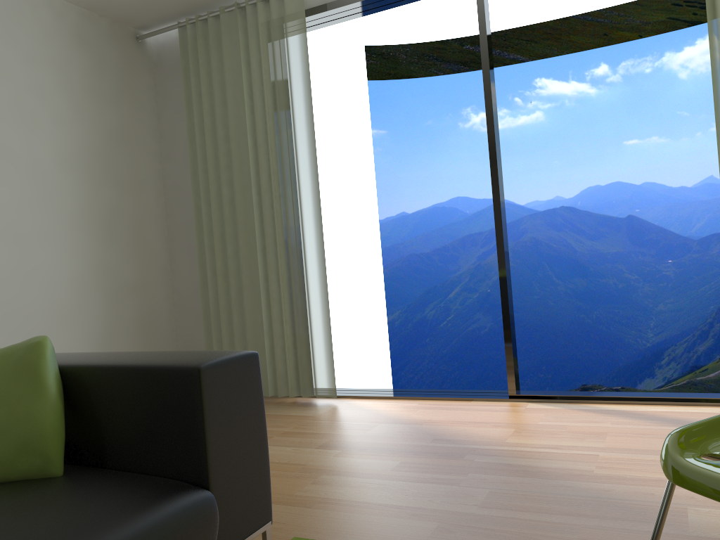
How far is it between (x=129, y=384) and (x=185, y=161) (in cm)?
315

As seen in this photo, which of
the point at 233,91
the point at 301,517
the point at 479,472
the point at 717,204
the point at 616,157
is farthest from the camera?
the point at 616,157

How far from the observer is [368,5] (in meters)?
3.86

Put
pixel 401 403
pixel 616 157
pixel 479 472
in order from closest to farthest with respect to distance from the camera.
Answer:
pixel 479 472 → pixel 401 403 → pixel 616 157

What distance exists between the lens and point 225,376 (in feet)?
5.11

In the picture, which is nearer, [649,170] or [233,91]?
[233,91]

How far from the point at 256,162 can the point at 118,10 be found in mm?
1363

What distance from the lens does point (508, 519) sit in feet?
6.36

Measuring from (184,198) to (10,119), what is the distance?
4.06 ft

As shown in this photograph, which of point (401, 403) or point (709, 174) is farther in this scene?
point (709, 174)

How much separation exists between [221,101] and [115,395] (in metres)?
2.95

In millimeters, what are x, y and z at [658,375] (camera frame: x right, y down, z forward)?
(4211, 1493, 8797)

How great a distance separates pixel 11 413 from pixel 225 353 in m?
0.52

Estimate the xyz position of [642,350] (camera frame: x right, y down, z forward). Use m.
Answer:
(4.02, 1.15, 8.88)

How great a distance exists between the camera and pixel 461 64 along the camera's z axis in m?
9.62

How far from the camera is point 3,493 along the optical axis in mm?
1409

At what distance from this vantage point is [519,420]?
3.09m

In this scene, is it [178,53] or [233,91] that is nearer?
[233,91]

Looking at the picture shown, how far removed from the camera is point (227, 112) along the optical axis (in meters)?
4.15

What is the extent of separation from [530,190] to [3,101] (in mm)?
7463

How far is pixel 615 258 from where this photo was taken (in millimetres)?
8977

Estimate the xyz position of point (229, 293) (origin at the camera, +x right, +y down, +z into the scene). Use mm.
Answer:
(-882, 159, 4215)

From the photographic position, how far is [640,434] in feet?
8.81
